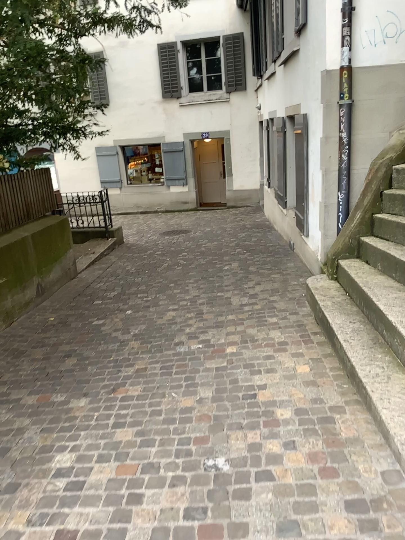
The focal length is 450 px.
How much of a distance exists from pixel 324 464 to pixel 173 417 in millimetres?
931

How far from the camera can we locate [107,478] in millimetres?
2201

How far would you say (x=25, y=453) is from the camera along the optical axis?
2.50m

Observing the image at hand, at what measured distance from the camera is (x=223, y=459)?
224 centimetres

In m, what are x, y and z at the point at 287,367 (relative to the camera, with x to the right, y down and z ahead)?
(0.59, 0.72, 3.12)

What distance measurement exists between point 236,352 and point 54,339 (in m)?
1.75

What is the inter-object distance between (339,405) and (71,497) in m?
1.51

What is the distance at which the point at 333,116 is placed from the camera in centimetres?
430

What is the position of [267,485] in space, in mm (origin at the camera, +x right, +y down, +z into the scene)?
(301, 1004, 2035)

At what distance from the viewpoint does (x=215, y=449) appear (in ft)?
7.64

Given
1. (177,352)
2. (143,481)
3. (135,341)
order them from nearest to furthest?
(143,481) → (177,352) → (135,341)

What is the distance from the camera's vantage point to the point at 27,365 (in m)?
3.66

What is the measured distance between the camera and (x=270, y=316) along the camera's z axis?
4121 mm

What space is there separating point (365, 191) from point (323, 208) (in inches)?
21.0

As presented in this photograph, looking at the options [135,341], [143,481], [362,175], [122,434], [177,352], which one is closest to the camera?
[143,481]

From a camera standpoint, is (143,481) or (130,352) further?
(130,352)

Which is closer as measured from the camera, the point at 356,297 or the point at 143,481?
the point at 143,481

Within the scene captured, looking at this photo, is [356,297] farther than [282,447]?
Yes

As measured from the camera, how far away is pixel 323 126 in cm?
445

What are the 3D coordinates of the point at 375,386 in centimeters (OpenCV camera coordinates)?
(97, 68, 251)

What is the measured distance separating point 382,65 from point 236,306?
2.66 m

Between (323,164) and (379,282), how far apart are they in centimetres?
157

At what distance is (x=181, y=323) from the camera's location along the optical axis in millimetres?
4227
